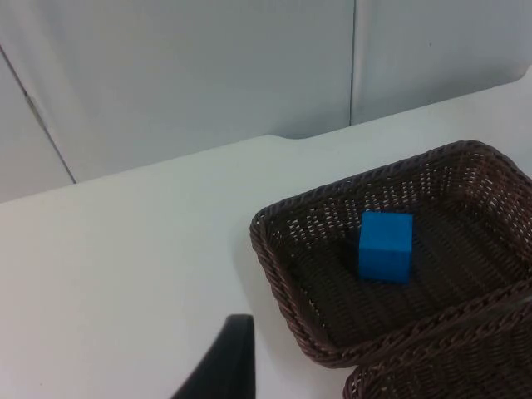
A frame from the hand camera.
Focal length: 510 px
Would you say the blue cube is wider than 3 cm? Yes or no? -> yes
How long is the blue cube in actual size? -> 7.0 cm
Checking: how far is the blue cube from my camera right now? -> 49.0 cm
